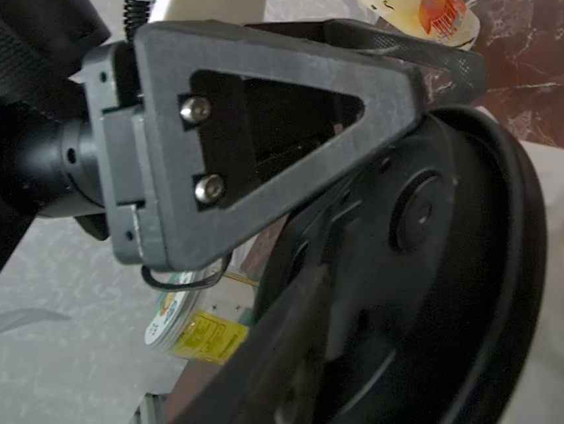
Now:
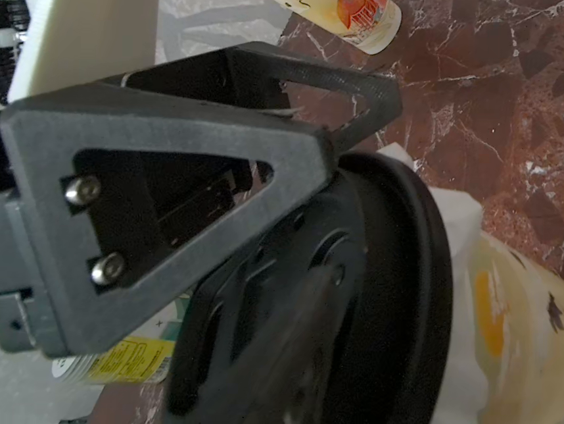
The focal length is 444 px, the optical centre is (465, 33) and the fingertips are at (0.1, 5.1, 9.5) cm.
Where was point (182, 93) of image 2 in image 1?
[287, 34]
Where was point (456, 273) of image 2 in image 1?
[551, 224]
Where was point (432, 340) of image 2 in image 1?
[521, 278]
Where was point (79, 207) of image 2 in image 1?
[190, 125]
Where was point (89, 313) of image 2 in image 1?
[190, 228]
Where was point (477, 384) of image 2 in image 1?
out of view
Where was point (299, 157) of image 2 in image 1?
[390, 94]
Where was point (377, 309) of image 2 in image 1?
[465, 248]
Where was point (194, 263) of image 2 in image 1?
[284, 193]
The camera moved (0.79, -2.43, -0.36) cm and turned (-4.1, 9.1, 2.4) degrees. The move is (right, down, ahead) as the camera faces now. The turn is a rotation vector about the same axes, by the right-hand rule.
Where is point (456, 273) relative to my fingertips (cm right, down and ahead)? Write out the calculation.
Same point in image 1: (551, 224)
Lens distortion: small
With the camera's turn undone = (551, 224) rotated by (4.1, -9.1, -2.4) degrees = (485, 182)
Shift in y = 182 - 273 = -91 px
Pixels from centre = 182 - 33 = 149 px
Depth = (focal length * move down - pixels from centre * move ahead) / shift = (444 * (-2.43) - 149 * (-0.36)) / (-91) = (-1078.92 - (-53.64)) / (-91) = -1025.28 / (-91) = 11.3 cm
Right of the camera ≈ -0.2 cm
Down from the camera ≈ 5.7 cm
Offset = (right, down, depth) - fingertips = (-0.2, 5.7, 11.3) - (0.1, 5.1, 9.5) = (-0.3, 0.6, 1.8) cm
Between the fingers? maybe
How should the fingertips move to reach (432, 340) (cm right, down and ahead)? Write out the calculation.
Same point in image 1: (521, 278)
Lens distortion: small
With the camera's turn undone = (521, 278) rotated by (4.1, -9.1, -2.4) degrees = (459, 235)
Shift in y = 235 - 340 = -105 px
Pixels from centre = 235 - 33 = 202 px
Depth = (focal length * move down - pixels from centre * move ahead) / shift = (444 * (-2.43) - 202 * (-0.36)) / (-105) = (-1078.92 - (-72.72)) / (-105) = -1006.2 / (-105) = 9.6 cm
Right of the camera ≈ -0.7 cm
Down from the camera ≈ 6.2 cm
Offset = (right, down, depth) - fingertips = (-0.7, 6.2, 9.6) - (0.1, 5.1, 9.5) = (-0.8, 1.1, 0.1) cm
Between the fingers? maybe
